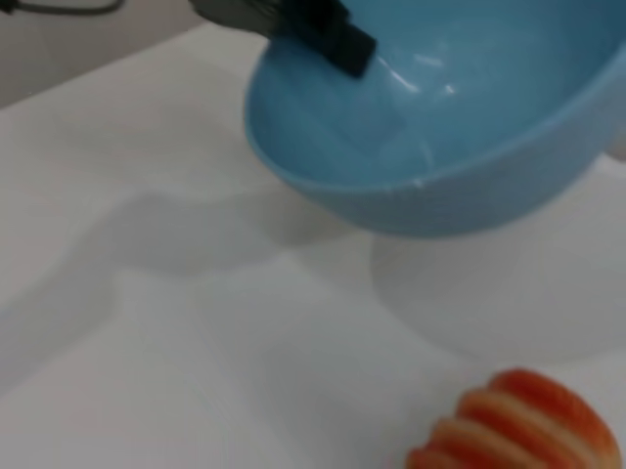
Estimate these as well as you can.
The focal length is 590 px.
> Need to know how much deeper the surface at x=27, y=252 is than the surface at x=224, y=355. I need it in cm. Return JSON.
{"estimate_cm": 7.8}
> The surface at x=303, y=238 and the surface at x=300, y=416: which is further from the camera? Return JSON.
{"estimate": "surface at x=303, y=238"}
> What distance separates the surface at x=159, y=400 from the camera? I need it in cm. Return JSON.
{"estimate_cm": 26.8}
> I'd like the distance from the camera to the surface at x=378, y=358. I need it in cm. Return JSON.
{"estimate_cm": 26.8}
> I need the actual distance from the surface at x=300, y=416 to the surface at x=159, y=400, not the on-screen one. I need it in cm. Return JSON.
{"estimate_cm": 6.6}
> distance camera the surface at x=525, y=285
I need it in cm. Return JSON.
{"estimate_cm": 28.7}
